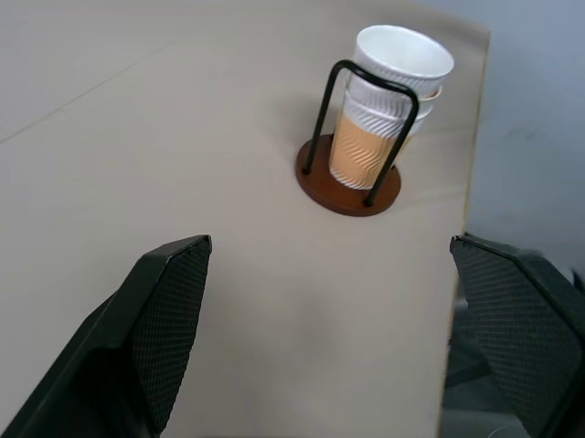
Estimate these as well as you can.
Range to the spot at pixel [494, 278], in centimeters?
8.3 centimeters

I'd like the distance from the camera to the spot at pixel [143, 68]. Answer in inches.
15.9 inches

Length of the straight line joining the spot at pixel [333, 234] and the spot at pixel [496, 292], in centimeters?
22.8 centimeters

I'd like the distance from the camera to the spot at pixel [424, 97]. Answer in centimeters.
26.3 centimeters

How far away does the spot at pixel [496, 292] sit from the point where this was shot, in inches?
3.2 inches

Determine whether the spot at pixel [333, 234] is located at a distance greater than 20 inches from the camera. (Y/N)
N

